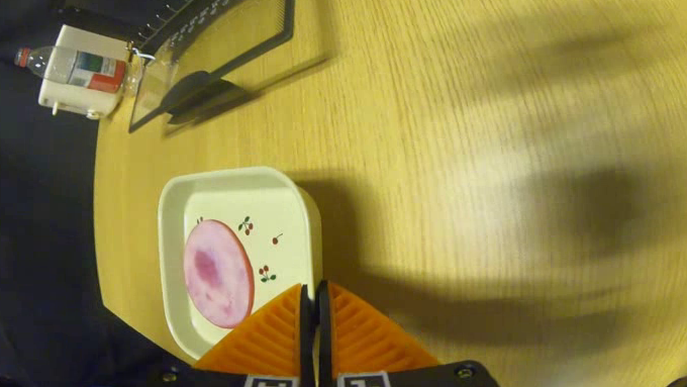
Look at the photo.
1. Roughly how far is the square cream plate located at column 269, row 202 from the round pink ham slice located at column 216, row 274 in the actual scene?
A: 0.9 cm
B: 3.6 cm
C: 7.1 cm
D: 1.8 cm
C
2. What's the depth of the square cream plate located at column 269, row 202 in this frame?
A: 18.0 cm
B: 37.6 cm
A
3. Any idea how far the pale wood-grain counter located at column 520, row 85 is from pixel column 281, row 94?
A: 35.6 cm
B: 16.5 cm
B
4. How far away from the viewer does the pale wood-grain counter located at column 520, row 85 sit?
A: 21.9 cm
B: 13.5 cm
B
5. Please compute the straight-line distance between pixel column 320, row 71 and pixel column 510, row 243.
A: 29.5 cm
B: 16.8 cm
C: 51.8 cm
B
6. what's the real distance pixel column 115, row 299 to pixel column 527, row 195
A: 64.3 cm
B: 98.8 cm
A
